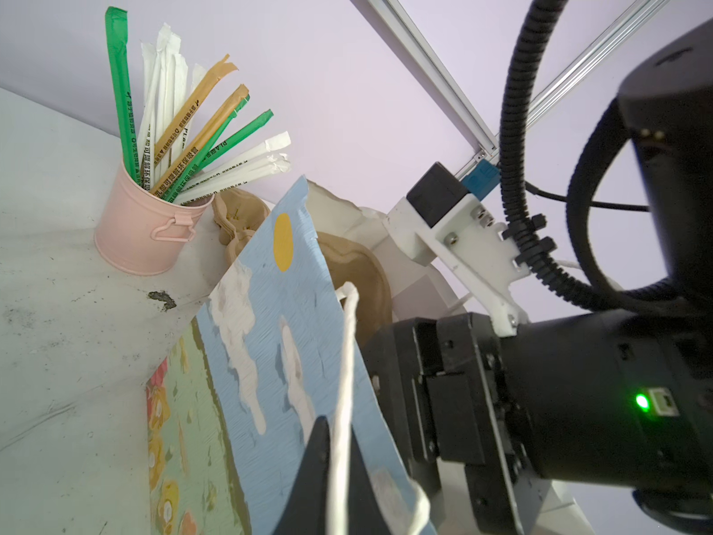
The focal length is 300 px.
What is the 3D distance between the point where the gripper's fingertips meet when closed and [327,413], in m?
0.026

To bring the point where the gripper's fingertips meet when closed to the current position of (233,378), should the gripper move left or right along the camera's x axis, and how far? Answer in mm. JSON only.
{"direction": "left", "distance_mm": 62}

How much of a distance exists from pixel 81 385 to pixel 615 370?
36.4cm

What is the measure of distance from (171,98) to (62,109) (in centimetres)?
26.9

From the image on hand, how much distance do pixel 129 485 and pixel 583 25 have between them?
38.74 inches

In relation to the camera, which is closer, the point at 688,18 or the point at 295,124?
the point at 295,124

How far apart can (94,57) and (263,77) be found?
233 mm

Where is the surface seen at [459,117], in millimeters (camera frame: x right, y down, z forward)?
(218, -301, 662)

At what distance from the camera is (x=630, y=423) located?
3.94 inches

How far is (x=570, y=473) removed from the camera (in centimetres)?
11.3

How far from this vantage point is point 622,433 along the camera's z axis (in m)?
0.101

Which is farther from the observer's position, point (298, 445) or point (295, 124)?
point (295, 124)

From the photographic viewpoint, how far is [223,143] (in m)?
0.345

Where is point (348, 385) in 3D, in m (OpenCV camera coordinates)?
(-0.003, 0.035, 0.098)

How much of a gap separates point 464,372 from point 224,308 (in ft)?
0.445

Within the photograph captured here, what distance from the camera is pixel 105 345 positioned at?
0.280m

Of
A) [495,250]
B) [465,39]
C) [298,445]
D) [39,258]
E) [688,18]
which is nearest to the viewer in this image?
[298,445]

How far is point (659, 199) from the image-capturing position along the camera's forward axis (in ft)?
0.276

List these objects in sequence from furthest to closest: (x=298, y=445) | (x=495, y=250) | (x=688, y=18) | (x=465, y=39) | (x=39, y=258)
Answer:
(x=688, y=18) → (x=465, y=39) → (x=39, y=258) → (x=495, y=250) → (x=298, y=445)

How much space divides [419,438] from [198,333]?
0.162 m

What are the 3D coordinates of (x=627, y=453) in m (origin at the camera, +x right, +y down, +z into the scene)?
(0.084, 0.054, 0.101)

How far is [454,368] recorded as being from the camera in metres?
0.109

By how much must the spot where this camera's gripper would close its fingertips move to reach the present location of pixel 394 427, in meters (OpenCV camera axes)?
(0.021, 0.005, 0.017)

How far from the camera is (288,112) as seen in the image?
1.783 feet

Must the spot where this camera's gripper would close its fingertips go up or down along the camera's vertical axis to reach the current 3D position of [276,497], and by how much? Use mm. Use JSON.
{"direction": "down", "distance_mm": 47}

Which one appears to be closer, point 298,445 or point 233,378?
point 298,445

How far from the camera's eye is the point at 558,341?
4.66 inches
